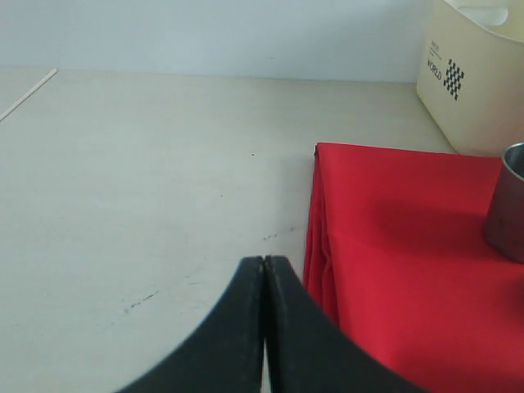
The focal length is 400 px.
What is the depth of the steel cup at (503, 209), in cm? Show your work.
Real size ≈ 8.5 cm
Edge pixels: (503, 152), (503, 255)
Size in pixels = 255 − 152 = 103 px
Distance from the camera = focal length × real size / size in pixels = 400 × 8.5 / 103 = 33.0 cm
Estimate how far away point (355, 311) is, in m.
0.28
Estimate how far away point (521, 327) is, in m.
0.29
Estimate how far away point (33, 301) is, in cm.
30.5
